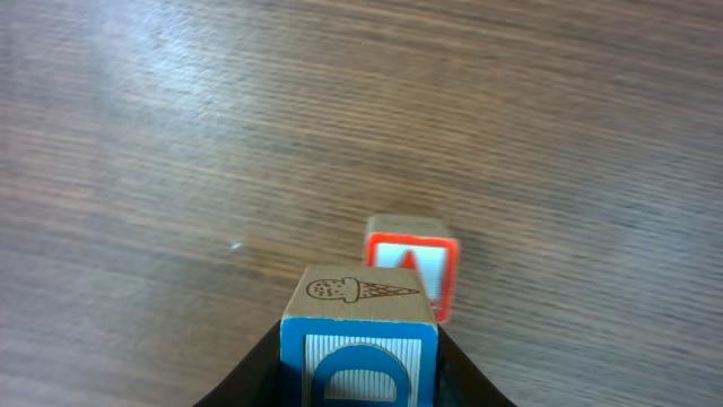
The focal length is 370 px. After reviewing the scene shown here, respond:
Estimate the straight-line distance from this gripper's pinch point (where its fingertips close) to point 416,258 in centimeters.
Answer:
3.6

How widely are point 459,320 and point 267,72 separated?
0.13m

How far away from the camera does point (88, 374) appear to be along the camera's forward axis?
173mm

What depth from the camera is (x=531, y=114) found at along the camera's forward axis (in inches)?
5.42

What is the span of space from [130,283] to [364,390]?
13.4 centimetres

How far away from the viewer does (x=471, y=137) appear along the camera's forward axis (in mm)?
141

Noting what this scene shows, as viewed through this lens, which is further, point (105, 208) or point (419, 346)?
point (105, 208)

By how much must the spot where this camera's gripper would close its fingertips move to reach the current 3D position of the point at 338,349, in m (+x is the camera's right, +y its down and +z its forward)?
(-0.004, -0.005, -0.021)

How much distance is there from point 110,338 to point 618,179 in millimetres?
229

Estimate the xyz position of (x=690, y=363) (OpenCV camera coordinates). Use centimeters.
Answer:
(14.0, 6.8, 15.3)

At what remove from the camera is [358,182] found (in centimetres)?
14.7

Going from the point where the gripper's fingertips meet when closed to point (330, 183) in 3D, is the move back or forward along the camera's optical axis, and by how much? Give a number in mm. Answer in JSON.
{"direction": "forward", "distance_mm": 53}

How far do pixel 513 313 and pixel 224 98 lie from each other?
0.483 feet

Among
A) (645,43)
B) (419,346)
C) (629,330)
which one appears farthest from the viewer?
(629,330)

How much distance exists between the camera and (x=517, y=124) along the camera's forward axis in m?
0.14

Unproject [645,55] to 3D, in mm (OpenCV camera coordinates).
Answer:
(104, -53, 131)

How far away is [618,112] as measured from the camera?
13.5cm

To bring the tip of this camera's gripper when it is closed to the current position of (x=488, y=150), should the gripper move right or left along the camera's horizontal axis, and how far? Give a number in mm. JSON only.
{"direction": "right", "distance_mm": 51}

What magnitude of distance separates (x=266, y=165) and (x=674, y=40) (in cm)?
15.7

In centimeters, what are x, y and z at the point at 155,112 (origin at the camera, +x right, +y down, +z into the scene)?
(-8.2, -3.6, 14.7)

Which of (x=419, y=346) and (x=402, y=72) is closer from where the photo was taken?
(x=419, y=346)

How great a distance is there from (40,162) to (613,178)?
9.21 inches

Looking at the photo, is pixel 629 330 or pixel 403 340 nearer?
pixel 403 340

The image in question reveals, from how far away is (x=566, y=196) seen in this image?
0.468 feet

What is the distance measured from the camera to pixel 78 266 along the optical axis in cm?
16.2

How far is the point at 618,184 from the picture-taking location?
0.14 metres

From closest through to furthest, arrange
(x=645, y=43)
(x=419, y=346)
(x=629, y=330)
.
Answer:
(x=419, y=346) → (x=645, y=43) → (x=629, y=330)
